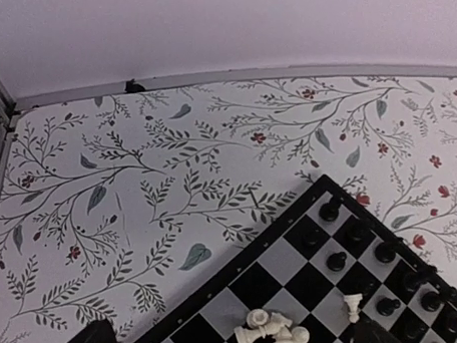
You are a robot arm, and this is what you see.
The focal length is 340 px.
Camera distance of the board located at (237, 323)?
[A] 18.8 inches [B] 5.3 inches [C] 35.3 inches [D] 10.0 inches
[D] 10.0 inches
Tell me the sideways distance I'd have to cover to line up with the board located at (237, 323). Give it in inches.
0.1 inches right
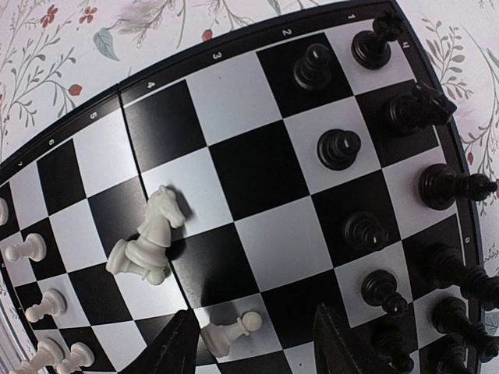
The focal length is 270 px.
Camera distance of the white knight located at (160, 218)?
[A] 3.8 inches [B] 2.6 inches
[A] 3.8 inches
Tell me the sideways distance I'd have to cover to line up with the white pawn located at (230, 331). Give it in inches.
0.4 inches left
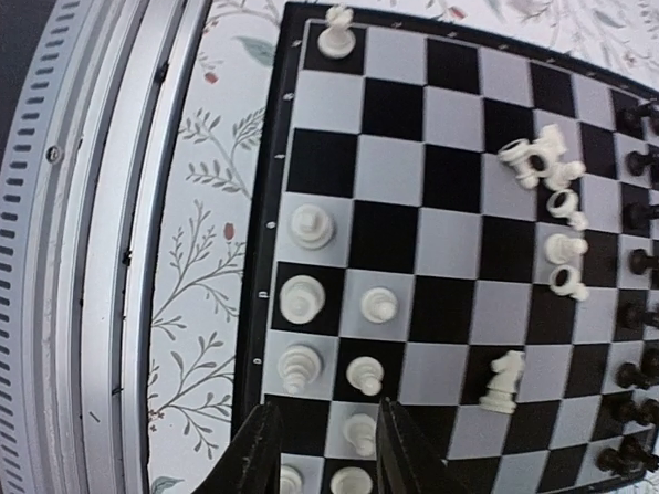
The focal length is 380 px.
Camera distance of the white pawn located at (359, 433)?
[A] 6.3 inches [B] 9.7 inches [C] 4.0 inches
[A] 6.3 inches
Tell me the sideways distance I'd have to cover to line up with the white pawn located at (359, 433). Give it in inches.
0.7 inches right
